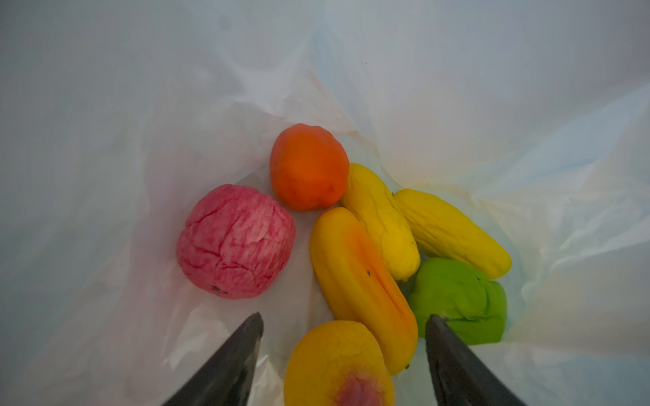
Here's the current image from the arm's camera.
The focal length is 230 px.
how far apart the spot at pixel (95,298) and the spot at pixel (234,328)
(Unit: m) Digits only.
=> 0.082
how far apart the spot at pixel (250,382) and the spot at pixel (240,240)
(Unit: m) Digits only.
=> 0.066
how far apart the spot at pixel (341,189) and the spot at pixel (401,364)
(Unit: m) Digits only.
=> 0.131
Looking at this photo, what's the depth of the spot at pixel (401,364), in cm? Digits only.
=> 15.8
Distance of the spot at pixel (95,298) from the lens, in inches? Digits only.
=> 5.4
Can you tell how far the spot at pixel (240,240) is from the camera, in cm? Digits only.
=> 12.9
